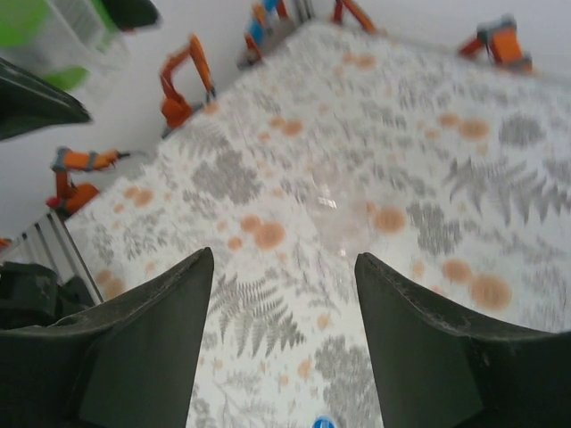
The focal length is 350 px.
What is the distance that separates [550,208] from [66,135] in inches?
31.44

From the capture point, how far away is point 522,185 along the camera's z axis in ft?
1.466

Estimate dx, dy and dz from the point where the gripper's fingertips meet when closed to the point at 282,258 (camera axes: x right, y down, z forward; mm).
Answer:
(-5, 45, 347)

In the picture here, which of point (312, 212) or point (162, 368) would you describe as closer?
point (162, 368)

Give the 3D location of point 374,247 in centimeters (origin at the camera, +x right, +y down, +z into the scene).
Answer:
(11.5, 4.6, 46.3)

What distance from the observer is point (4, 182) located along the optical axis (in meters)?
0.644

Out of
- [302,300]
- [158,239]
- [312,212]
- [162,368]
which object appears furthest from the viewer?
[158,239]

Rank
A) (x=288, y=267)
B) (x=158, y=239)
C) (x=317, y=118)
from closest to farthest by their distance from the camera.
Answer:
(x=288, y=267)
(x=158, y=239)
(x=317, y=118)

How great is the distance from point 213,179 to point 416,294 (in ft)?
1.844

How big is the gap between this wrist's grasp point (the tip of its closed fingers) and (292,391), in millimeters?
308

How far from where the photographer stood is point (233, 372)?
42.9cm

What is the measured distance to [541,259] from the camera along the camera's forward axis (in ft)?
1.287

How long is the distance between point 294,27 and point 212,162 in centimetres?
47.2

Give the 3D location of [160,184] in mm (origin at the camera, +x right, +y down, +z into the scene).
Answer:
(-241, -54, 665)

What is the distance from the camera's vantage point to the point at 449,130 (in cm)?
52.9

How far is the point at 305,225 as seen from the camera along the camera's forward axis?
0.515 m

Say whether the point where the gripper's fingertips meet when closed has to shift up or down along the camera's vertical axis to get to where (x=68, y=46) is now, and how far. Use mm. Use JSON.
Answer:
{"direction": "up", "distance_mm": 98}

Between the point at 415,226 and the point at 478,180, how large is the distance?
108 millimetres

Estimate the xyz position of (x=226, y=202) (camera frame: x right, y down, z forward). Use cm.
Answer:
(-10.2, -1.6, 58.7)

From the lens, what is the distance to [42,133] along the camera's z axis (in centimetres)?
64.4

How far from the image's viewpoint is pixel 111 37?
0.610 ft

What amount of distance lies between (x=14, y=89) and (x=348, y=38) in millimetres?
715

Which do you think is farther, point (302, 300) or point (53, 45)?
point (302, 300)

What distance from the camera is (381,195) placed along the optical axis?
19.81 inches

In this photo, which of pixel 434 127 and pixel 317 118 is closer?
pixel 434 127

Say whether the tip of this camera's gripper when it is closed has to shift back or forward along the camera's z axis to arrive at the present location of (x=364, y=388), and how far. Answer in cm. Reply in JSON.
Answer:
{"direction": "forward", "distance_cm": 22.7}
